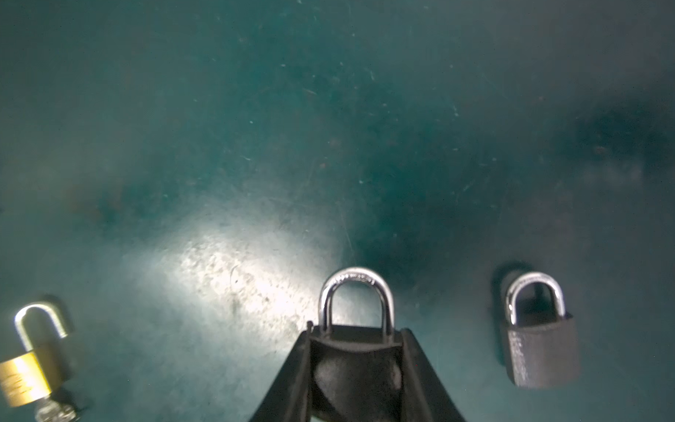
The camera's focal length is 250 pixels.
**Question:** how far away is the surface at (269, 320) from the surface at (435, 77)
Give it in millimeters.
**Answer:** Straight line: 145 millimeters.

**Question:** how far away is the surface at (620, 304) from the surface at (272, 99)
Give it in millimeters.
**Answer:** Straight line: 200 millimeters.

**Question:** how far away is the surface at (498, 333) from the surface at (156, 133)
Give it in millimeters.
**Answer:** Straight line: 203 millimeters.

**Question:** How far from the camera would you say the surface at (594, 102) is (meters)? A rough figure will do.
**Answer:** The surface at (594, 102) sits about 0.11 meters away.

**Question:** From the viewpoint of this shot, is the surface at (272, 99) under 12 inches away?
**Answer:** Yes

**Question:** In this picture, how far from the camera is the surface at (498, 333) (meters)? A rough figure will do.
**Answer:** 0.12 meters.

